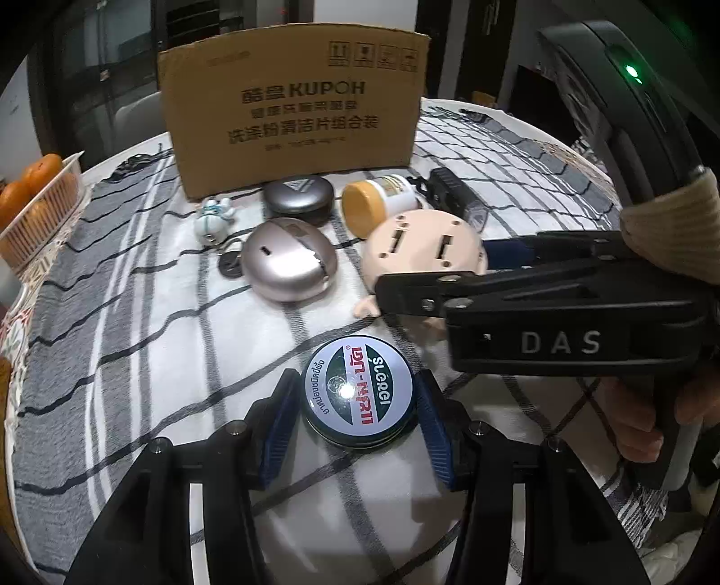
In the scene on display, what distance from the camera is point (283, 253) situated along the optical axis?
139 millimetres

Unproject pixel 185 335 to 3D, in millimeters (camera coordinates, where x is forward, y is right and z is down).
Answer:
(134, -96, 17)

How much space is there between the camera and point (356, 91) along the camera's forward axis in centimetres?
18.4

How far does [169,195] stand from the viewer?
22.7 cm

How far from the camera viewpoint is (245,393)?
4.68 inches

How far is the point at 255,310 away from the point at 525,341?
132 mm

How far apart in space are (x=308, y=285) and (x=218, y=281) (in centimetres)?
6.6

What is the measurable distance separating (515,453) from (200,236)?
0.682 feet

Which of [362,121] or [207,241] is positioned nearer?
[207,241]

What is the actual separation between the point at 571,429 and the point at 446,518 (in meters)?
0.09

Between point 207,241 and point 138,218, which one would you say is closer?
point 207,241

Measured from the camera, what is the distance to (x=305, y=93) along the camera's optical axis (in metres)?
0.17

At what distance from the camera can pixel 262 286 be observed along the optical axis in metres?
0.14

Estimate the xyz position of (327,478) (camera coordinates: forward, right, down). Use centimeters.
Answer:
(9.9, -1.2, 7.2)

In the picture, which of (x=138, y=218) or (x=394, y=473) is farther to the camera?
(x=138, y=218)

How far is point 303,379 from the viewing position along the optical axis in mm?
108

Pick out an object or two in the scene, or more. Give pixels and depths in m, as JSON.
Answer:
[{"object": "green tin", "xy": [357, 396], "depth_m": 0.104}, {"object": "table", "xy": [134, 360], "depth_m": 0.121}]

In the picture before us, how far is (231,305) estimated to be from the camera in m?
0.15
